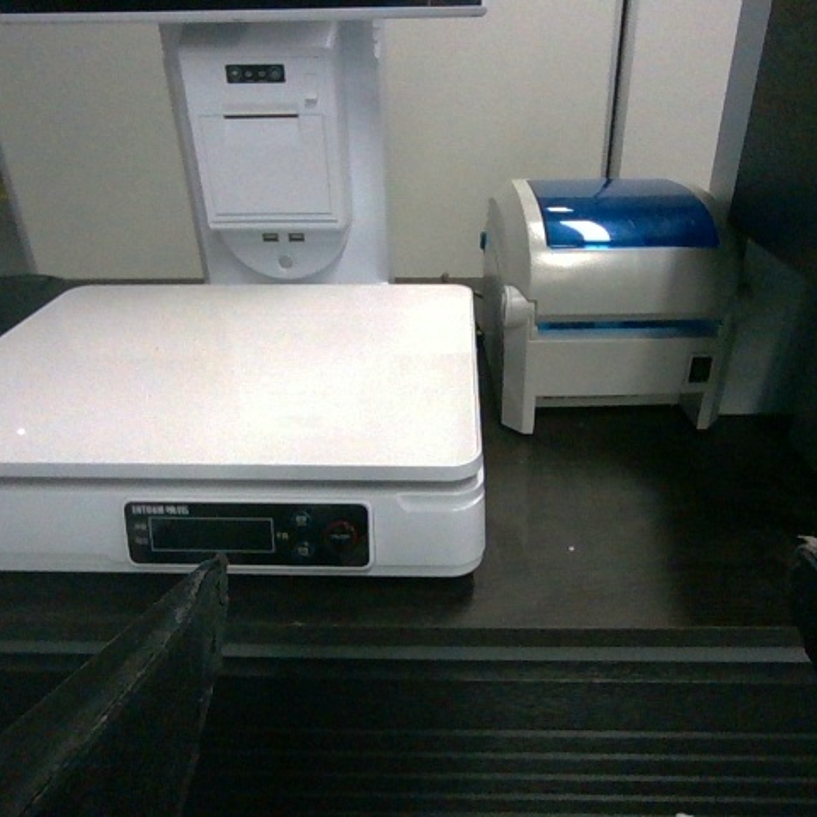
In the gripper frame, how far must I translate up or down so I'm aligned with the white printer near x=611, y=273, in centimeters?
8.1 down
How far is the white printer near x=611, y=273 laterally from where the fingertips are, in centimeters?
10.6 to the right
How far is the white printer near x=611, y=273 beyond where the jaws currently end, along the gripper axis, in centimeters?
39.7
